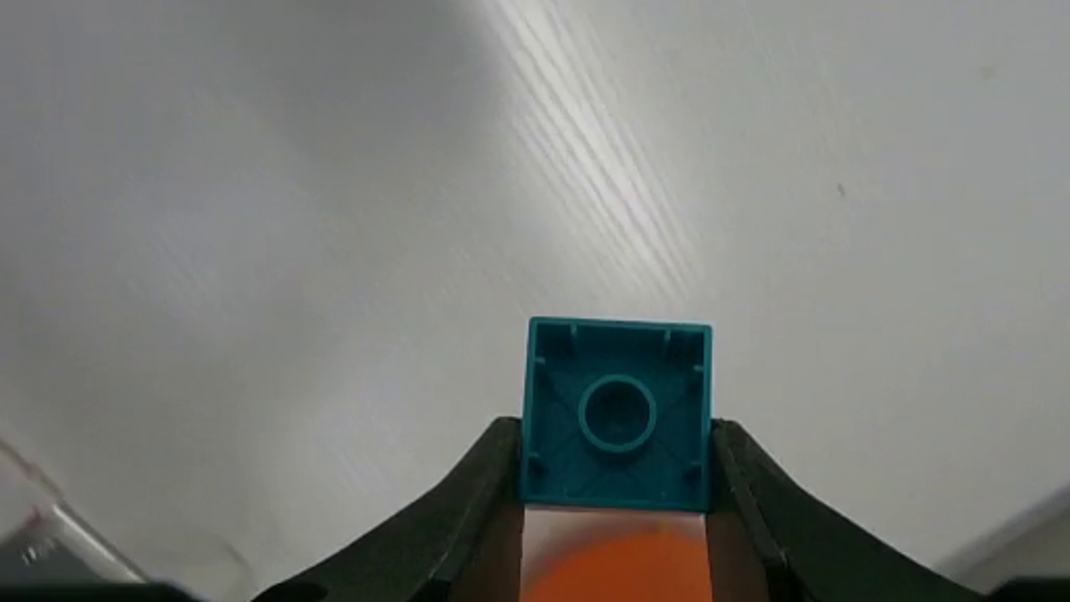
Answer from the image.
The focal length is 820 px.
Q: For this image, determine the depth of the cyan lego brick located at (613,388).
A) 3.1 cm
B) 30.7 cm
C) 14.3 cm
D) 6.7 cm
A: C
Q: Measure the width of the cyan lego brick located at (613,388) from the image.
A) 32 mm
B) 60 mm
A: A
